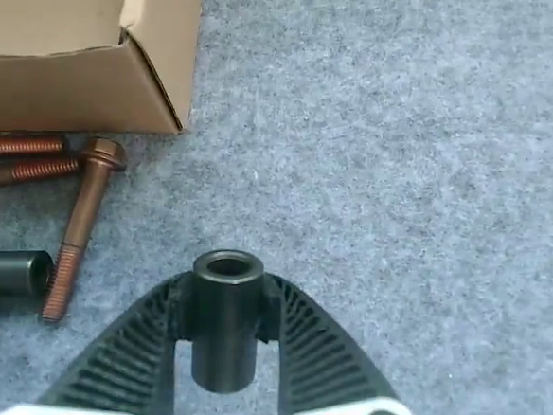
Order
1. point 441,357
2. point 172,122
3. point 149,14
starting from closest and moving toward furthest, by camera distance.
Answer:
point 149,14, point 441,357, point 172,122

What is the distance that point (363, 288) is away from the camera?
0.542ft

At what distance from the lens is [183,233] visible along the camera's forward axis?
0.564ft

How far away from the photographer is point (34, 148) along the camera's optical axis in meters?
0.175

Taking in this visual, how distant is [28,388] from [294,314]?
11.4cm

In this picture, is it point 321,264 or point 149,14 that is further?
point 321,264

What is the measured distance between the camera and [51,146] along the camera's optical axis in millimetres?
176

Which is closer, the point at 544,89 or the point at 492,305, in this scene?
the point at 492,305

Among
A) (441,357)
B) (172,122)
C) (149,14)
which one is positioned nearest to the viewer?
(149,14)

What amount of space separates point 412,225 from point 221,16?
130 mm

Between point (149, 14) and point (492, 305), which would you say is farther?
point (492, 305)

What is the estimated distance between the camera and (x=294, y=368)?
0.294ft

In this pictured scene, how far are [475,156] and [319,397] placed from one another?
13.4cm

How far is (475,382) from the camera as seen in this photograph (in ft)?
0.509

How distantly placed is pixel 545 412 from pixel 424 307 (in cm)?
5.2

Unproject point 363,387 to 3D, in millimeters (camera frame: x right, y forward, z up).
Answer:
(17, 85, -35)

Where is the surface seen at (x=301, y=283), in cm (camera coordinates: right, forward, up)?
(1.0, 16.6, -2.9)

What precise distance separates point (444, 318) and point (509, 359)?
2.5cm

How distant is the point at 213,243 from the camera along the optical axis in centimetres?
17.0

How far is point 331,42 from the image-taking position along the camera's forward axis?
19.7cm

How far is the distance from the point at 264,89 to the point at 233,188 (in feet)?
0.158

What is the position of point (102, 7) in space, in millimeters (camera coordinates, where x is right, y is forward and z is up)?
(-85, 206, 98)

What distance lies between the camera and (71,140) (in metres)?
0.184
